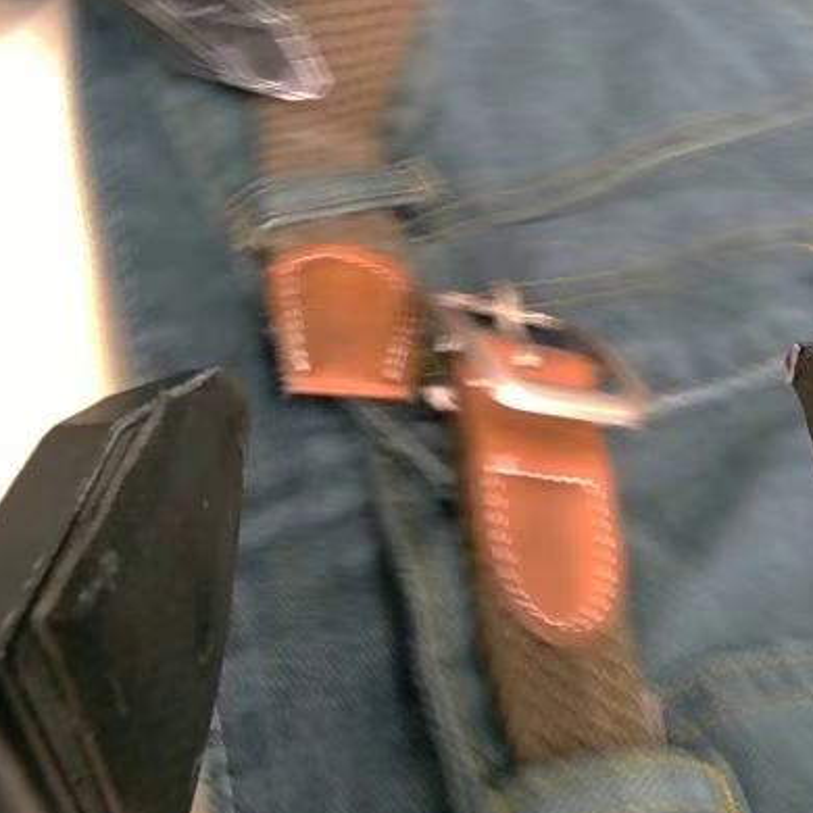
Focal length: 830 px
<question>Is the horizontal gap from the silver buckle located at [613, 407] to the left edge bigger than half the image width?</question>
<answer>Yes.</answer>
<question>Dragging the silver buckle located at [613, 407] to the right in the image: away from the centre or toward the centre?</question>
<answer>Away from the centre.</answer>
